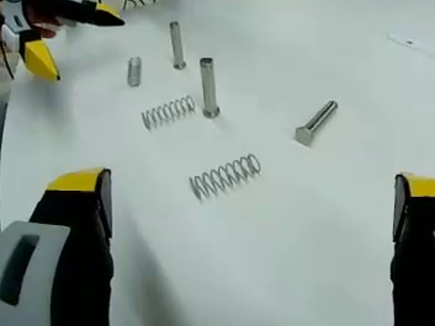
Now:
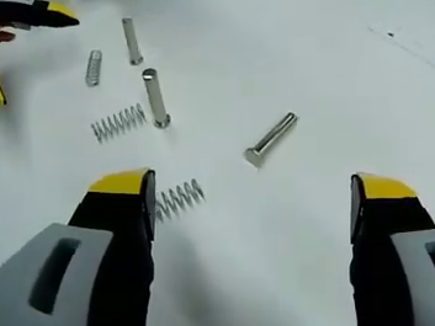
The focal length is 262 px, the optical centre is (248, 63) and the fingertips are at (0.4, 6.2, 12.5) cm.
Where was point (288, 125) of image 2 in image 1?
[330, 110]
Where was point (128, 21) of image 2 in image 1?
[176, 25]
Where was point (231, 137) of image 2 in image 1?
[278, 121]
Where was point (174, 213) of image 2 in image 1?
[230, 187]
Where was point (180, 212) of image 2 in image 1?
[236, 186]
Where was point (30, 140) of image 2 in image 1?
[70, 130]
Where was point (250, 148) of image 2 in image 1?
[301, 127]
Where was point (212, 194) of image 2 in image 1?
[266, 170]
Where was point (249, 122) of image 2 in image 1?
[294, 110]
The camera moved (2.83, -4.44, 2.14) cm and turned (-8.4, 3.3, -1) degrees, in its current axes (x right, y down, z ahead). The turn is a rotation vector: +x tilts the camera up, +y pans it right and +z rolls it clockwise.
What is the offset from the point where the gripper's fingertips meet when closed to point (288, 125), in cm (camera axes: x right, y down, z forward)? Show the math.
In image 1: (330, 110)
Lens distortion: small
Corrected for the turn = (330, 110) rotated by (8.4, -3.3, 1) degrees = (312, 72)
Parallax in y = 72 - 125 = -53 px
Pixels from centre = 72 - 63 = 9 px
Depth = (focal length · move down - pixels from centre · move ahead) / parallax = (262 · (-4.44) - 9 · 2.14) / (-53) = (-1163.28 - 19.26) / (-53) = -1182.54 / (-53) = 22.3 cm
Right of the camera ≈ 3.5 cm
Down from the camera ≈ 5.5 cm
From the fingertips = (right, down, depth) - fingertips = (3.5, 5.5, 22.3) - (0.4, 6.2, 12.5) = (3.1, -0.7, 9.8) cm
Would closing now pinch that exact spot? no
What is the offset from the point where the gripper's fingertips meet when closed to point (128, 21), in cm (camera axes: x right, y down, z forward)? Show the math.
In image 1: (176, 25)
Lens distortion: large, but it mostly cancels out here
Corrected for the turn = (176, 25) rotated by (8.4, -3.3, 1) degrees = (158, -18)
Parallax in y = -18 - 21 = -39 px
Pixels from centre = -18 - 63 = -81 px
Depth = (focal length · move down - pixels from centre · move ahead) / parallax = (262 · (-4.44) - (-81) · 2.14) / (-39) = (-1163.28 - (-173.34)) / (-39) = -989.94 / (-39) = 25.4 cm
Right of the camera ≈ -12.6 cm
Down from the camera ≈ -4.4 cm
From the fingertips = (right, down, depth) - fingertips = (-12.6, -4.4, 25.4) - (0.4, 6.2, 12.5) = (-13.0, -10.6, 12.9) cm
Would closing now pinch that exact spot? no
